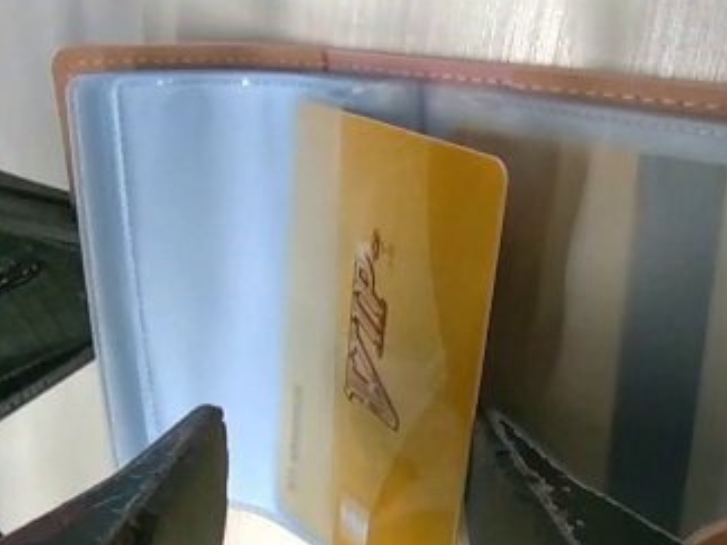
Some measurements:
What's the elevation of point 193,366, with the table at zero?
2.0 cm

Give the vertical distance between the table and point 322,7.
0.0 cm

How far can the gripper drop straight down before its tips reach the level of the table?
2.3 cm

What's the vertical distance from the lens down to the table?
12.2 cm

